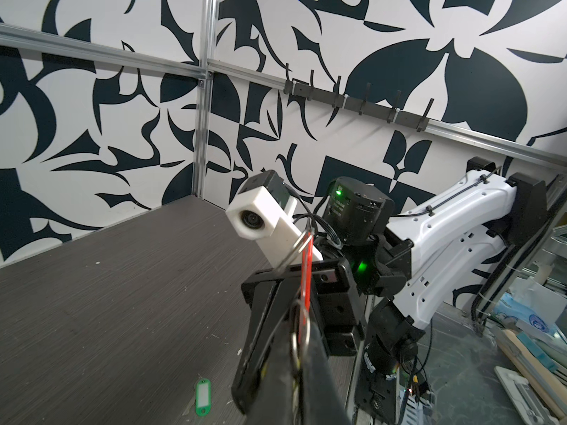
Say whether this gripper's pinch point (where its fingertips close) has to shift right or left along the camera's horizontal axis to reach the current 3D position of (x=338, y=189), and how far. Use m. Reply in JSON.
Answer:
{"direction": "right", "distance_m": 0.056}

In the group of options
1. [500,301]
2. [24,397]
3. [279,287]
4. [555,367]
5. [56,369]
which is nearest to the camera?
[279,287]

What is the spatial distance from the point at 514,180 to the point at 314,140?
0.502 meters

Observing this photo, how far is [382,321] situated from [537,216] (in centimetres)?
27.7

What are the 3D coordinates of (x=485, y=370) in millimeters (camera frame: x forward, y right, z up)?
(533, 464, -339)

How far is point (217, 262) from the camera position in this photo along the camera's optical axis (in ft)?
2.178

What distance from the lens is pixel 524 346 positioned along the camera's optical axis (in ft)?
1.748

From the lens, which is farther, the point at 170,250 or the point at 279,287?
the point at 170,250

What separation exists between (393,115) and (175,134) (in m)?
0.692

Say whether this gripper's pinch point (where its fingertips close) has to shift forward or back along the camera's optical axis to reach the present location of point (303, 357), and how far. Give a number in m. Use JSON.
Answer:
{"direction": "back", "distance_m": 0.021}

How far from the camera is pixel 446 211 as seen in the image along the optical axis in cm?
31.5

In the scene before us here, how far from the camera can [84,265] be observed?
1.851 feet

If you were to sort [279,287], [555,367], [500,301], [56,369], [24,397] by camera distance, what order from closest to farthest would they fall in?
[279,287] < [24,397] < [56,369] < [555,367] < [500,301]

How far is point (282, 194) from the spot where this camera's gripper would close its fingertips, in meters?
0.113

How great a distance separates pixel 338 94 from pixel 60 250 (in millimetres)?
775

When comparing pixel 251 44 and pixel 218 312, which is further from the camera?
pixel 251 44

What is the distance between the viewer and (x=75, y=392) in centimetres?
37.4

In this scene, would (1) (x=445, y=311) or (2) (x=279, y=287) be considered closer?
(2) (x=279, y=287)

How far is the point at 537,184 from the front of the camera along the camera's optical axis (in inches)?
11.50

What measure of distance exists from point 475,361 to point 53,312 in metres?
0.892

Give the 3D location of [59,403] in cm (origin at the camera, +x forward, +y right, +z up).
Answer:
(36.1, -31.3, -24.9)

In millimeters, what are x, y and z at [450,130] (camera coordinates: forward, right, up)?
(552, 407, 187)

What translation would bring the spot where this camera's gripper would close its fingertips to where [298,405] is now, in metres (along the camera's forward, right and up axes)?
(-0.031, 0.000, -0.001)

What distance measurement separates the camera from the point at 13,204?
52.9 cm

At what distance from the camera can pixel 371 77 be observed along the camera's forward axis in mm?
607

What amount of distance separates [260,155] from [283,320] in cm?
72.0

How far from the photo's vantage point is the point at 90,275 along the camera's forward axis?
546mm
